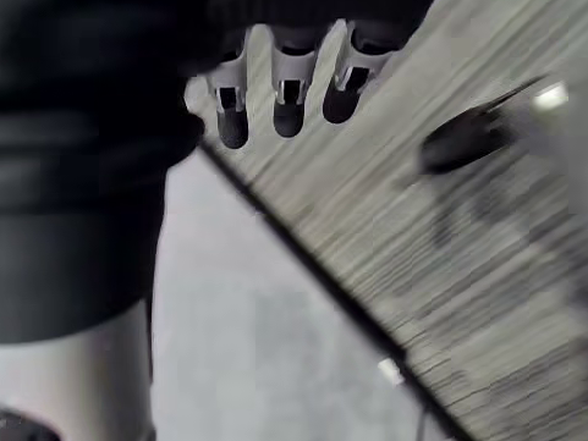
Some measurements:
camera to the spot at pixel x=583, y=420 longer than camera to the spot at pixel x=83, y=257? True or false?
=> True
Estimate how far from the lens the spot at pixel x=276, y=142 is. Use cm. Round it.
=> 72 cm
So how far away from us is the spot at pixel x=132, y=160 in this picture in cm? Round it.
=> 6 cm
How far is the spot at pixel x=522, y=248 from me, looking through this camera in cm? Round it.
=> 61 cm
